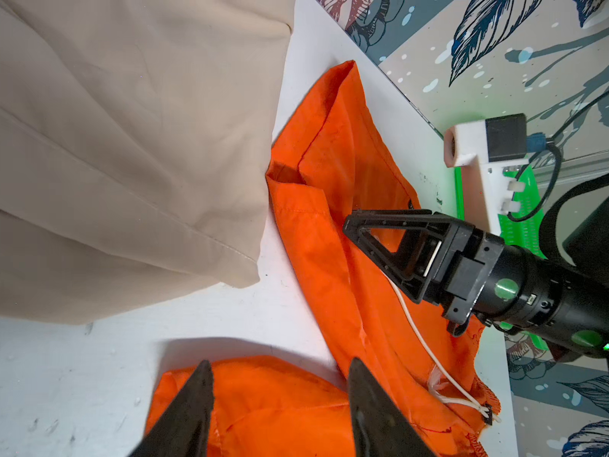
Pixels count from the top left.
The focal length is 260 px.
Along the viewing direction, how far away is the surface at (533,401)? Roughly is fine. Roughly 67 centimeters
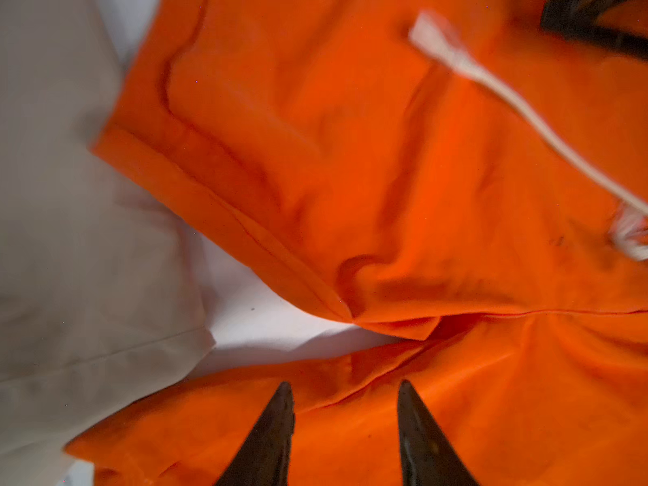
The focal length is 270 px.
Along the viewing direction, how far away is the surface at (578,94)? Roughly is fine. Roughly 19 centimeters
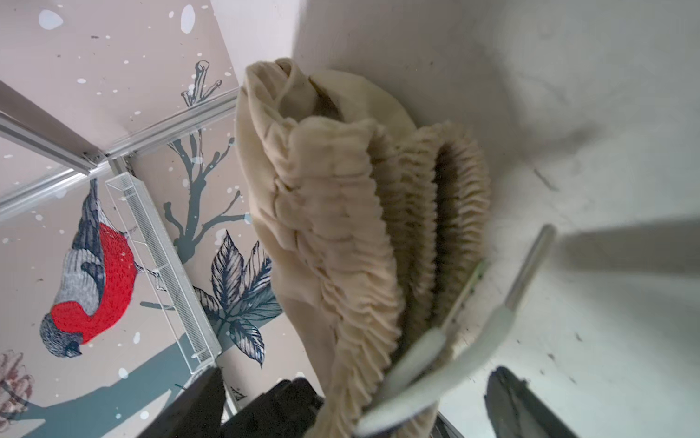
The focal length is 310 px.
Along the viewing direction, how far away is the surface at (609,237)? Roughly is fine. Roughly 8 centimeters
